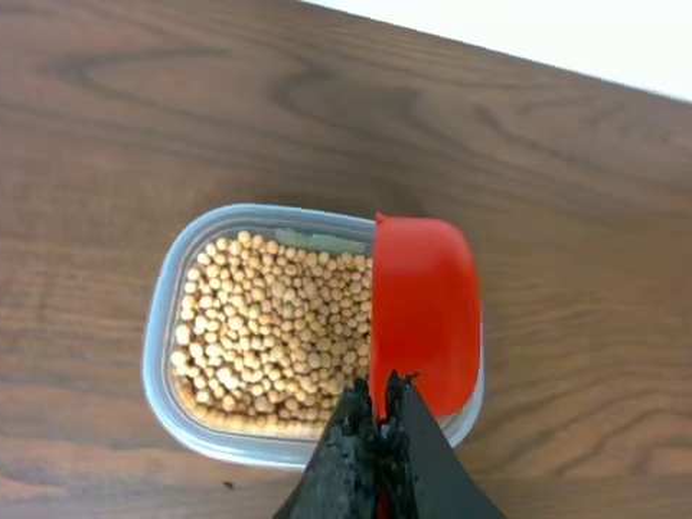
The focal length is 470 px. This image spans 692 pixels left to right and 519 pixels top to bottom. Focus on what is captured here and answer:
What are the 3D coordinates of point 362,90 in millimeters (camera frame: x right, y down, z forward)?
(14, -132, 363)

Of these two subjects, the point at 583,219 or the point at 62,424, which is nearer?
the point at 62,424

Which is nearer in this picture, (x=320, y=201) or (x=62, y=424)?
(x=62, y=424)

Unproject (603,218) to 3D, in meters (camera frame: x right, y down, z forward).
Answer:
(0.223, -0.036, 0.393)

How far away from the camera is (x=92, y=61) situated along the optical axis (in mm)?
312

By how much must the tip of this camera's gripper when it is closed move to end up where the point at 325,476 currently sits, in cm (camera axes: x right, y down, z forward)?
(-0.7, -0.4, -2.9)

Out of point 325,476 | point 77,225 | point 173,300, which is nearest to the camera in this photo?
point 325,476

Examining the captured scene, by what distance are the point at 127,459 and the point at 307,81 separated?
0.274 metres

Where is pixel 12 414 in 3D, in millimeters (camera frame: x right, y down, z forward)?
(-167, 78, 241)

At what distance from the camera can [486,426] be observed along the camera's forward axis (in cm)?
30.5

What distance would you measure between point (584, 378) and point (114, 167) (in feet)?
1.157

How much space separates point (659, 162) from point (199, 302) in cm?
44.3

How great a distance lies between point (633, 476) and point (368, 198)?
27.4cm

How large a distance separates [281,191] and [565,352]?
0.237m

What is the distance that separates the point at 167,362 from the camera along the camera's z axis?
8.13 inches

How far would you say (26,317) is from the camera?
256 millimetres

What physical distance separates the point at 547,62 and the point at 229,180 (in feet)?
1.046

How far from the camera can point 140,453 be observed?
0.250 meters

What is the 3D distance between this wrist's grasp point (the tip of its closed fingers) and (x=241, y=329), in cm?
15.0

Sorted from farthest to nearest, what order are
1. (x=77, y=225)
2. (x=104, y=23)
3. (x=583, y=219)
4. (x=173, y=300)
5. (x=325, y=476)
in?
(x=583, y=219) → (x=104, y=23) → (x=77, y=225) → (x=173, y=300) → (x=325, y=476)

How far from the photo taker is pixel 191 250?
0.220 m

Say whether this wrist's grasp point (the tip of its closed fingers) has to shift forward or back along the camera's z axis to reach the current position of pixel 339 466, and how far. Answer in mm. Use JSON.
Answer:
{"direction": "back", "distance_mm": 26}

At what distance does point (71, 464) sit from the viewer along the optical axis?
240mm

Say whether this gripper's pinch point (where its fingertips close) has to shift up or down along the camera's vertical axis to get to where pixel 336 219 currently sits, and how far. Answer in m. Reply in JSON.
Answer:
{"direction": "up", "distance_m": 0.055}

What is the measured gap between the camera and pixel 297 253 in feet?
0.833

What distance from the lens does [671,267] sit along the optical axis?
0.396m

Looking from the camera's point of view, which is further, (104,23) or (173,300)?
(104,23)
